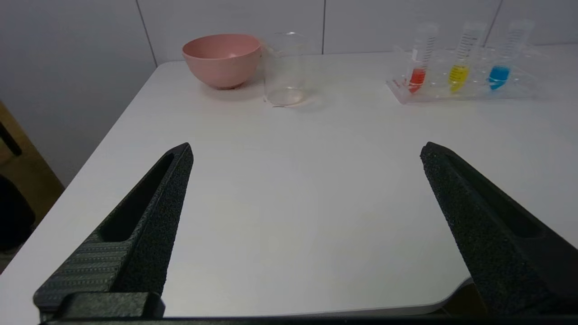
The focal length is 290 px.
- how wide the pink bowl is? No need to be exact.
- To fit around the pink bowl, the fingers should spread 13 centimeters.
